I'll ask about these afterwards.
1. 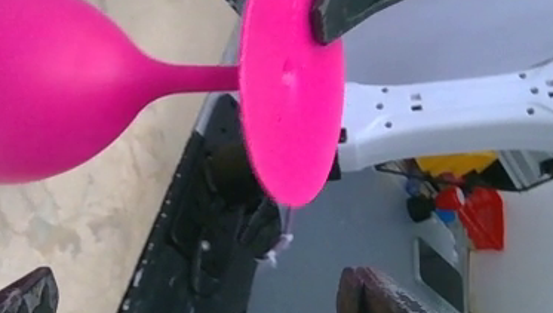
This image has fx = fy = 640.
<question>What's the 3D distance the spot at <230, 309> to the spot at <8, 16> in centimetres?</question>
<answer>42.7</answer>
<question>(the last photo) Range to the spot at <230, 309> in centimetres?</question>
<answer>58.0</answer>
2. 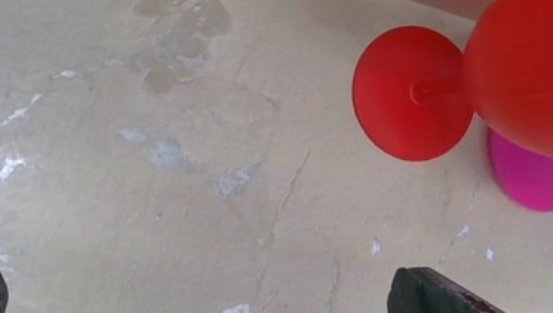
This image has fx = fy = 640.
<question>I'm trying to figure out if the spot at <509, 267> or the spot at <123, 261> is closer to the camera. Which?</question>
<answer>spot at <123, 261></answer>
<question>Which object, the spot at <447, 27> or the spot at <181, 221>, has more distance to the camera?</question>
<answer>spot at <447, 27></answer>
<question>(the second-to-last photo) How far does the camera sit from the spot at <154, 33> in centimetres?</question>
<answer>63.5</answer>
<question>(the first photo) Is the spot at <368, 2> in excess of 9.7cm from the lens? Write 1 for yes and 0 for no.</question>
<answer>1</answer>
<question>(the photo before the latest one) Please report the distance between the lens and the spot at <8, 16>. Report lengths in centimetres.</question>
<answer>19.7</answer>
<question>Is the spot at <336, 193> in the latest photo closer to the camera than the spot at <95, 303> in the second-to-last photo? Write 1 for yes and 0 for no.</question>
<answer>1</answer>
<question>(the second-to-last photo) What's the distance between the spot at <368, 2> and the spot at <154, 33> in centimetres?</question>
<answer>45.7</answer>
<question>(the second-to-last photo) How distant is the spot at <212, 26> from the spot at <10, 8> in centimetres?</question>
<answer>53.3</answer>
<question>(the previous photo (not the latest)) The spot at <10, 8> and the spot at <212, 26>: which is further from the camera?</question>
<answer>spot at <212, 26></answer>
